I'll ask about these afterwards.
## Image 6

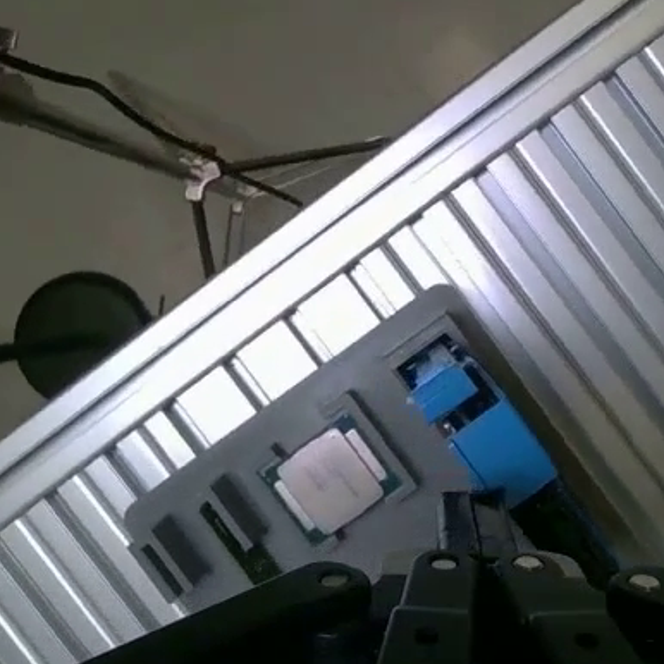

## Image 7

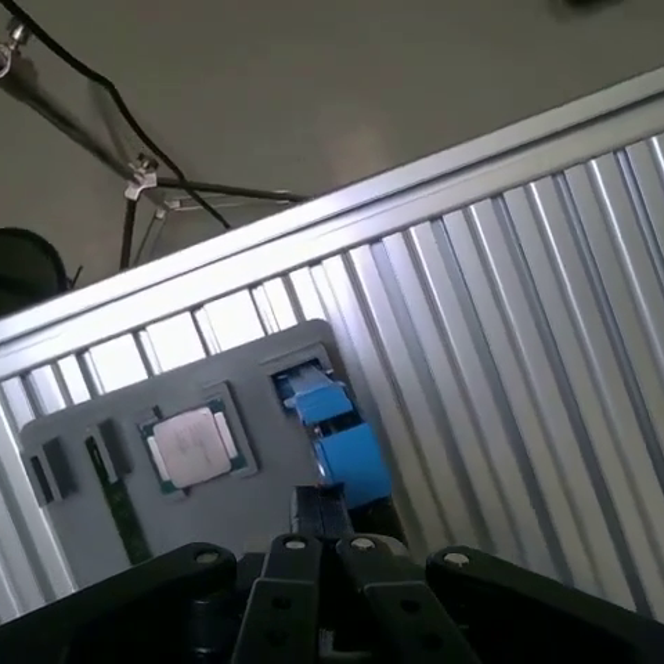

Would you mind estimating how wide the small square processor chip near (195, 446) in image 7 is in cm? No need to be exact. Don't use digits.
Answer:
five centimetres
